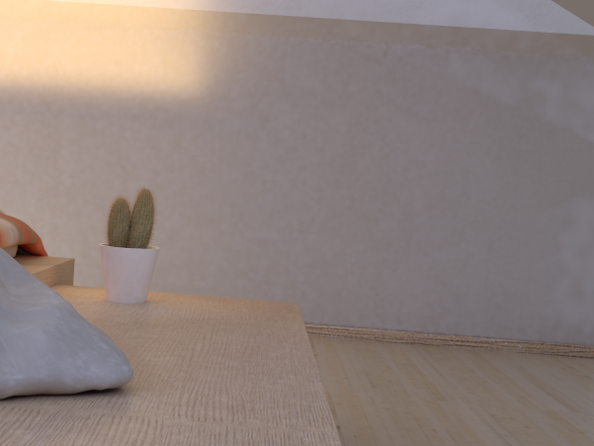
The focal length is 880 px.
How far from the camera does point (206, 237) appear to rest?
12.1ft

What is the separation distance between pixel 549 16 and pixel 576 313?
122 centimetres

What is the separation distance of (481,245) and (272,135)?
3.24 ft

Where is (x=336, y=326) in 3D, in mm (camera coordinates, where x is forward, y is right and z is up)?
(3705, 165, -437)

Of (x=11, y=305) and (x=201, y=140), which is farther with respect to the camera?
(x=201, y=140)

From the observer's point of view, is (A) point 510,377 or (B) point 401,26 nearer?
(A) point 510,377

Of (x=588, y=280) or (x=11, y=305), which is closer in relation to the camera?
(x=11, y=305)

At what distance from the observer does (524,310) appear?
375cm

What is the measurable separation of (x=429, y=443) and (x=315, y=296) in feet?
5.11

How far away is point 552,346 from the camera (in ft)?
12.3

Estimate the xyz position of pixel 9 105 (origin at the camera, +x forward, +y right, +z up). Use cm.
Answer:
(363, -122, 50)

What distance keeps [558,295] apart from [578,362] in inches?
11.7

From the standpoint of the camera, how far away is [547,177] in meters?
3.73

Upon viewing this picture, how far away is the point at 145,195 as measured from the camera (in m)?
2.07

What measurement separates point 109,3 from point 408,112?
131 centimetres

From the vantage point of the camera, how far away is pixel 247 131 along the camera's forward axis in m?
3.68

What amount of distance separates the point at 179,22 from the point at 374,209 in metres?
1.12

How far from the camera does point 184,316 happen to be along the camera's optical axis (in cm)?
190

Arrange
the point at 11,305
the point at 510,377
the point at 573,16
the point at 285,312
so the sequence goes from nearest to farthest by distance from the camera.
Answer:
the point at 11,305, the point at 285,312, the point at 510,377, the point at 573,16

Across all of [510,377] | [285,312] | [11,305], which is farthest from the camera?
[510,377]

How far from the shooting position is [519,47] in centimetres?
369

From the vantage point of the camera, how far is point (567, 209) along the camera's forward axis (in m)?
3.74

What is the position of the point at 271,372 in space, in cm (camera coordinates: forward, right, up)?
(139, -4, -24)
